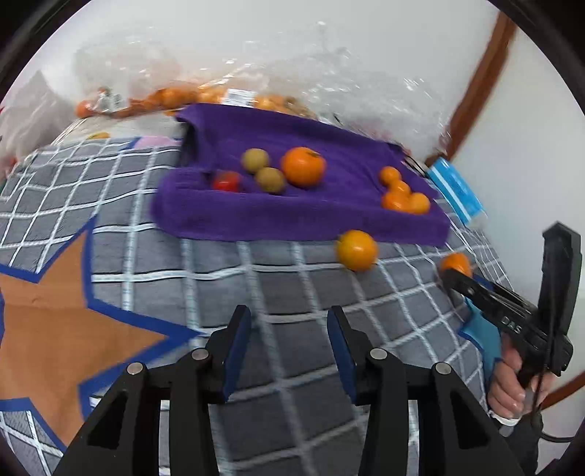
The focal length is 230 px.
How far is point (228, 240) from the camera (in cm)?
15.7
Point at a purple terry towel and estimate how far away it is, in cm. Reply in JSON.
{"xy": [271, 131], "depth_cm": 28.4}
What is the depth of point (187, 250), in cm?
14.3
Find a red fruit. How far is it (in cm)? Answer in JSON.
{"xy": [226, 181], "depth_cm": 16.6}
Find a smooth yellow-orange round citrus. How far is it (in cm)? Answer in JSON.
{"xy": [356, 246], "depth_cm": 16.7}
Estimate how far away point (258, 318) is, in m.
0.13
